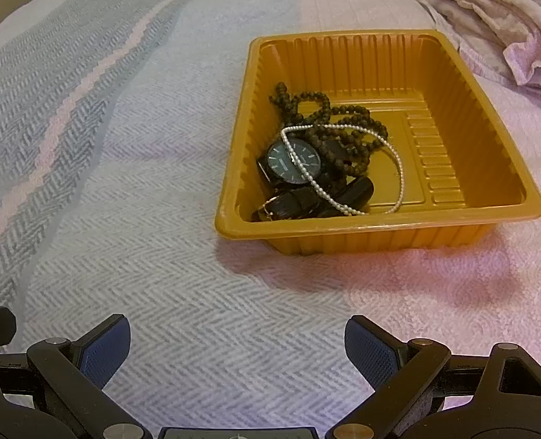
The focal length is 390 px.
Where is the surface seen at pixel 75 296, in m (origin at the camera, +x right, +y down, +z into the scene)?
(-0.117, 0.047, 0.214)

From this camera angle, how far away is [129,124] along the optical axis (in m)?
0.361

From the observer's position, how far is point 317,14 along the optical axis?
1.997 feet

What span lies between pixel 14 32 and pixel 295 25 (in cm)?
63.0

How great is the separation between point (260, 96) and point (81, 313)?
0.227m

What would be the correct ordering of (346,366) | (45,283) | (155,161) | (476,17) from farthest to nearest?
(476,17) > (155,161) > (45,283) > (346,366)

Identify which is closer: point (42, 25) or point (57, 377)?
point (57, 377)

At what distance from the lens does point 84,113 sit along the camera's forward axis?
373 millimetres

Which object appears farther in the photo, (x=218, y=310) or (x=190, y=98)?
(x=190, y=98)

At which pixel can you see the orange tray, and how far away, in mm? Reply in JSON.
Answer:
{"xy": [480, 110], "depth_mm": 270}

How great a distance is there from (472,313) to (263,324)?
13.3cm

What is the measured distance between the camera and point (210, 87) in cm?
39.1

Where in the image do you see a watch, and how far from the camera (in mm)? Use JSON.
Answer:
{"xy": [294, 163], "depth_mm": 280}

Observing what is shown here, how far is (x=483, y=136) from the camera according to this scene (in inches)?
10.47

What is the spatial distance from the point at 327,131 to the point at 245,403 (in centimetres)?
22.8

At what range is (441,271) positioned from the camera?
242mm

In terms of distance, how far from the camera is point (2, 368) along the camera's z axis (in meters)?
0.069

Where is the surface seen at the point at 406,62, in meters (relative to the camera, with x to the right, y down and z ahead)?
(0.147, -0.167, 0.378)

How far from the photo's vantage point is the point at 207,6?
0.630 metres

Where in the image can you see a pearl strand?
[402, 180]
